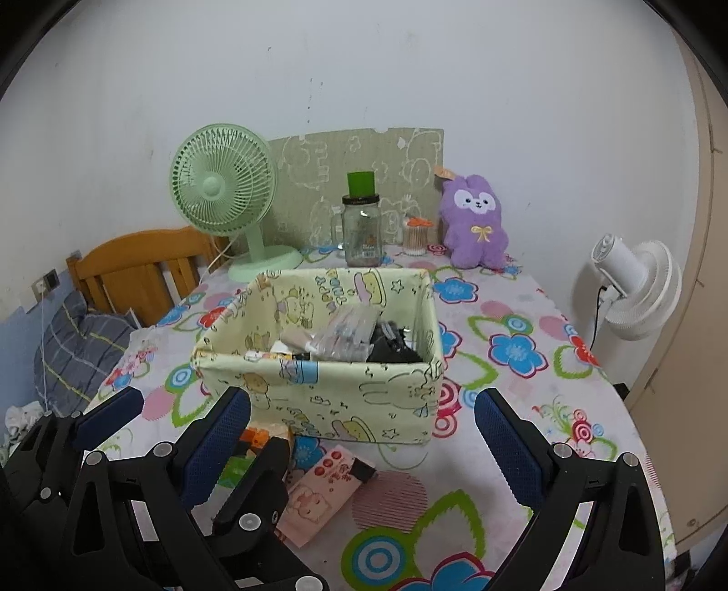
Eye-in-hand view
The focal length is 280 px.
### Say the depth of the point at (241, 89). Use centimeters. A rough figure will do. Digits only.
47

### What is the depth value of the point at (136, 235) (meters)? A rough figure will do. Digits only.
0.66

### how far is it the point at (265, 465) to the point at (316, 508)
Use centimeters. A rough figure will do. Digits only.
12

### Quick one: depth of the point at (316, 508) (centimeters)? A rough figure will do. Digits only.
17

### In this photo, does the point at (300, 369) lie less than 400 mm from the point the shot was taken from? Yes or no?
yes

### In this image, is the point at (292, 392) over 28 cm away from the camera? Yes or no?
no

